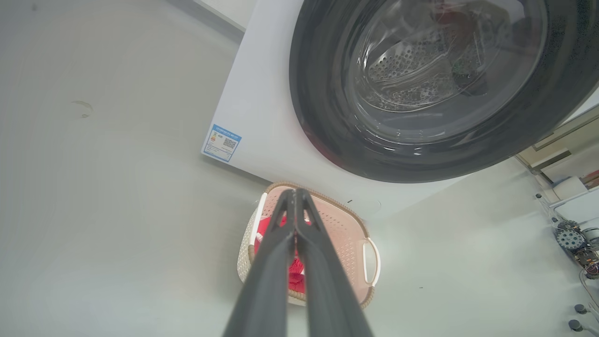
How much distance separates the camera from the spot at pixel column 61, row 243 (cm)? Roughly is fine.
It's 36 centimeters away.

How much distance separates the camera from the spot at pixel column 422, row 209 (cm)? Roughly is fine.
It's 104 centimeters away.

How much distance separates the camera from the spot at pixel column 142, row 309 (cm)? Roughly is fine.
It's 37 centimeters away.

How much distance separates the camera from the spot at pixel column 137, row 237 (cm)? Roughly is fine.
It's 43 centimeters away.

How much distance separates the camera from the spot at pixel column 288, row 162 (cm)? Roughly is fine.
It's 56 centimeters away.

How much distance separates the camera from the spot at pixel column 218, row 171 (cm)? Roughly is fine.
It's 60 centimeters away.

